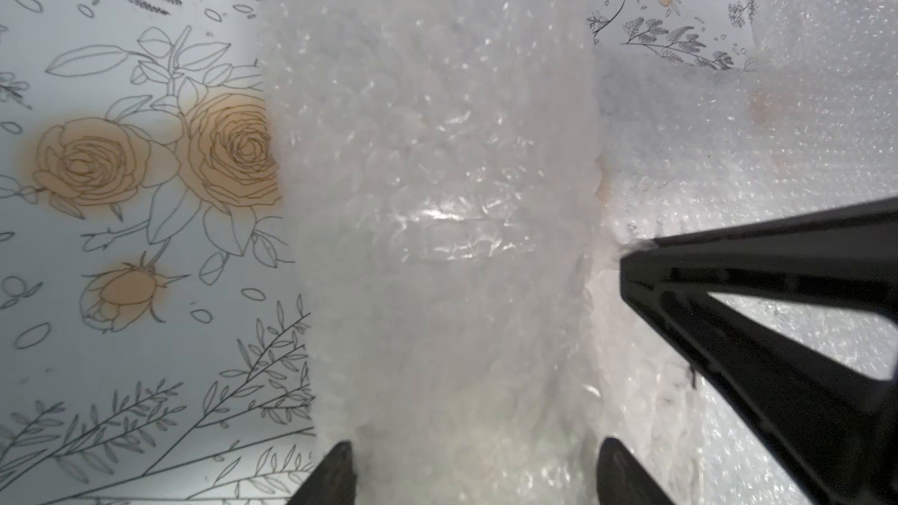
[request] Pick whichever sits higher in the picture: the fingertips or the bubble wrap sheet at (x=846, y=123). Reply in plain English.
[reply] In the picture, the bubble wrap sheet at (x=846, y=123) appears higher than the fingertips.
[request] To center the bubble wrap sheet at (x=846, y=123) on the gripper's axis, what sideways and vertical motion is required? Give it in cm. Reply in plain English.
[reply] To center the bubble wrap sheet at (x=846, y=123) on the tool axis, the gripper moves 28.0 centimeters to the right and 2.9 centimeters up.
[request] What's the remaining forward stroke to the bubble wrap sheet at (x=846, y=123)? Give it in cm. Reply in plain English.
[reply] For the fingertips to be even with the bubble wrap sheet at (x=846, y=123), the arm must advance 23.0 centimeters.
